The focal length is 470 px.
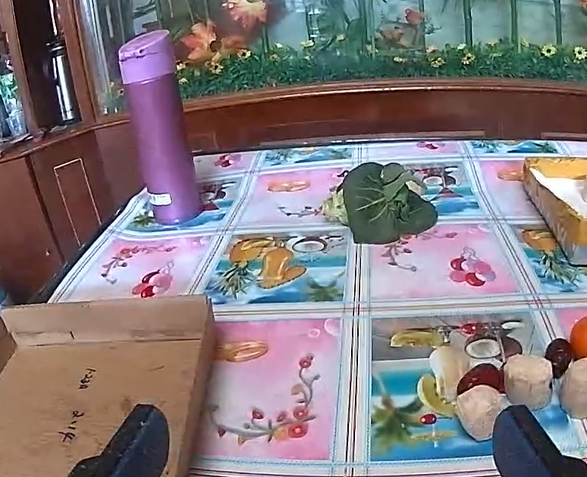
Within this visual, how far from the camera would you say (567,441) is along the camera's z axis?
0.215 meters

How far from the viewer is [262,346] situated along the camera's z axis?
0.331 meters

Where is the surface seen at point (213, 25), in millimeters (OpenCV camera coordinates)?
(-247, -640, 1283)

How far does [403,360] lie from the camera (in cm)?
29.9

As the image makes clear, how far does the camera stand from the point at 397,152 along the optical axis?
616 mm

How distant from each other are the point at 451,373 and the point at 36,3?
1726 millimetres

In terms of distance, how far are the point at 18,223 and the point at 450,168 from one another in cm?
145.6

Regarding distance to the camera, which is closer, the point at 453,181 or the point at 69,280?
the point at 69,280

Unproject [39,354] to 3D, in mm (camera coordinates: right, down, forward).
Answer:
(-218, 93, 345)

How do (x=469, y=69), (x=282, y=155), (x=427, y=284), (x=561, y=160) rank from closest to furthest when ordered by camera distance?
(x=427, y=284), (x=561, y=160), (x=282, y=155), (x=469, y=69)

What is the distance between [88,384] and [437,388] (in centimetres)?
24.6

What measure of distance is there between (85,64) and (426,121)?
1093 mm

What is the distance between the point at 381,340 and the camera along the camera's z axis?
12.51 inches

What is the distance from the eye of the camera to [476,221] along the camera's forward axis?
45.9cm

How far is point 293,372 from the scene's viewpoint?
30.5 centimetres

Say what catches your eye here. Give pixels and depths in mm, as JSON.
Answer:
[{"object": "green leafy vegetable", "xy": [387, 207], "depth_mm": 448}, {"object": "flat cardboard tray", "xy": [54, 421], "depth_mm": 277}, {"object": "purple flask", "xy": [160, 141], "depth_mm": 502}]

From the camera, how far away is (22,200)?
1.388 meters

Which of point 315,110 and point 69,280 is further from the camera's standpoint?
point 315,110
